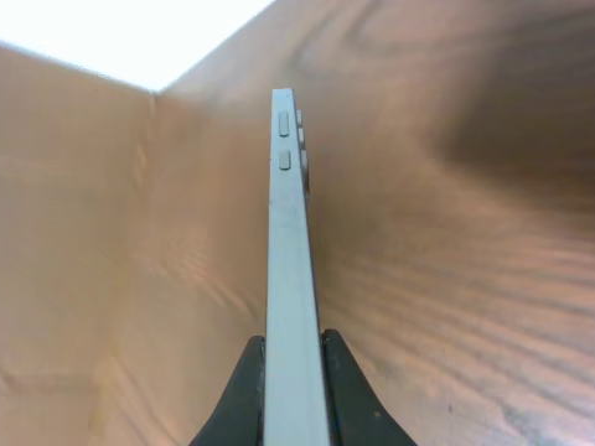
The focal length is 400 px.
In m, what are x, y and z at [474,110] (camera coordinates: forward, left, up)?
(0.232, -0.100, 0.064)

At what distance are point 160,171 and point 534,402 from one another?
0.63 metres

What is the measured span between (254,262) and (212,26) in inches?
14.18

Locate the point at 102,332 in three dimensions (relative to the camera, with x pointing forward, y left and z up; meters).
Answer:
(0.785, 0.389, -0.219)

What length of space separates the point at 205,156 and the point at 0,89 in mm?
422

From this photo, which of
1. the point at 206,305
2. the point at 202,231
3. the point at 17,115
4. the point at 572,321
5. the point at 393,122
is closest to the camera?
the point at 572,321

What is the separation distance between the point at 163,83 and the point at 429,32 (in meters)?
0.63

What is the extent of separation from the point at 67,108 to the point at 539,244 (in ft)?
2.57

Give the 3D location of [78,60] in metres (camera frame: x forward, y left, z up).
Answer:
(0.725, 0.406, 0.303)

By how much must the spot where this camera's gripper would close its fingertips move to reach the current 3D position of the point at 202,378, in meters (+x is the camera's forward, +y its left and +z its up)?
(0.345, 0.101, -0.137)

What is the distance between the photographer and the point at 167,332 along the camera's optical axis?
0.54 metres

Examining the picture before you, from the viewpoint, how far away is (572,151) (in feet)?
0.62

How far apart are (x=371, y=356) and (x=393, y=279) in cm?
5.2

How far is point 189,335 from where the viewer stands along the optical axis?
48.8 cm

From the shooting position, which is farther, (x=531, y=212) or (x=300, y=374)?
(x=531, y=212)

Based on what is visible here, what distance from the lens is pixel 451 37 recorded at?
25.2 cm

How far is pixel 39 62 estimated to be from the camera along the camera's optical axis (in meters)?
0.69

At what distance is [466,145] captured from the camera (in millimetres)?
232

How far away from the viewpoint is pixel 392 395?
244 millimetres

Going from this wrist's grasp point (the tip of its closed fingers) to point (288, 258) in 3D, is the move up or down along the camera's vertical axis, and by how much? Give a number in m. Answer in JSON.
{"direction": "up", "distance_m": 0.027}

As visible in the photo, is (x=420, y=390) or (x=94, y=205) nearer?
(x=420, y=390)

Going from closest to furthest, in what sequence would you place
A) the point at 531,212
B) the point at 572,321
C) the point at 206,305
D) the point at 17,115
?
the point at 572,321 < the point at 531,212 < the point at 206,305 < the point at 17,115

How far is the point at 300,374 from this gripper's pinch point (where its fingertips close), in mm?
26

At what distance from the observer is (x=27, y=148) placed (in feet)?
2.25

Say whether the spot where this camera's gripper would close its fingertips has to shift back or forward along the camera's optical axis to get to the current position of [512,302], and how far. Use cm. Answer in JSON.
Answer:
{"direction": "forward", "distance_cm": 10.4}

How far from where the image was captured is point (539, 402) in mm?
182

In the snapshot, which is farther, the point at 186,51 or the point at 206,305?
the point at 186,51
